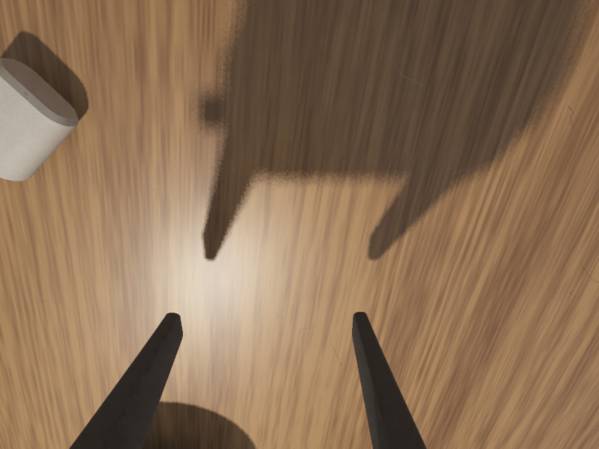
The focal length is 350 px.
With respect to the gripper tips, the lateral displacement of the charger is 8 cm left.
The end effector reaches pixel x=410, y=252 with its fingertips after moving 7 cm right, 2 cm up and 3 cm forward.
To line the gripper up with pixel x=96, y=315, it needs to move 9 cm left.
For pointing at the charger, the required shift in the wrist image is up.
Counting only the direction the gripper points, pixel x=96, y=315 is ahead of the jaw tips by 3 cm.
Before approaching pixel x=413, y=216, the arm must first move 7 cm right and 3 cm up.
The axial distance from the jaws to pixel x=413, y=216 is 3 cm.
